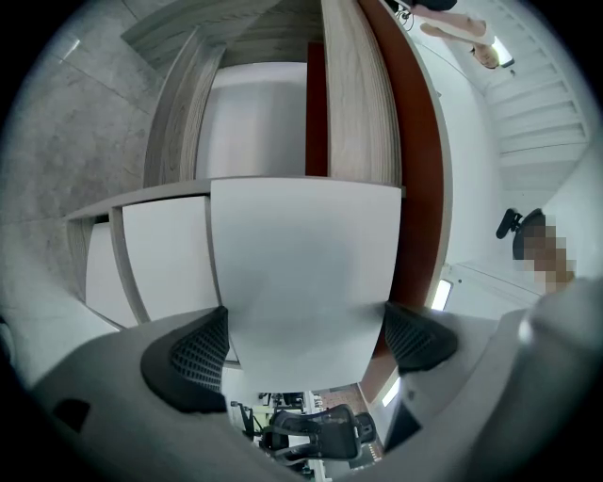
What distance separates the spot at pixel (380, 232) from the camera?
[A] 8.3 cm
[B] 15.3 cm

[A] 8.3 cm

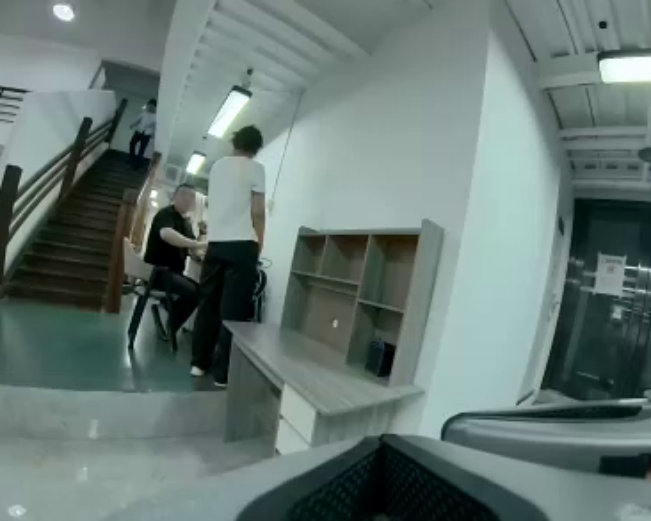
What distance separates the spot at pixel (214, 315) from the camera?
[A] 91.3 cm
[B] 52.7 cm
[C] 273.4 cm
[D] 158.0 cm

[D] 158.0 cm

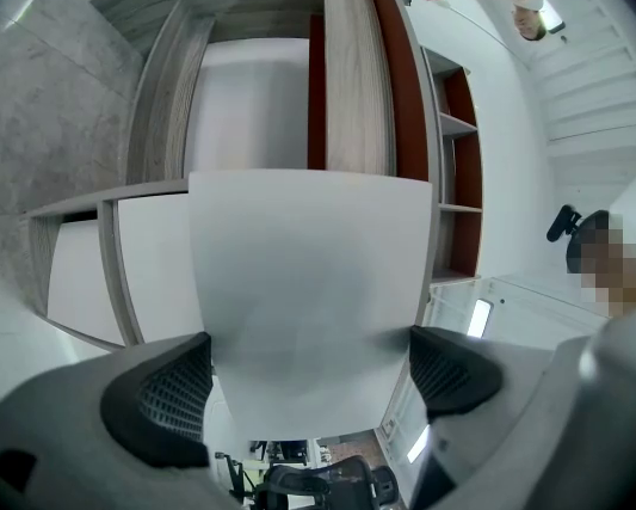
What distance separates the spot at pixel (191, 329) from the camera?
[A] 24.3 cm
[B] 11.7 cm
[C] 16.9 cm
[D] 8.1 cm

[C] 16.9 cm

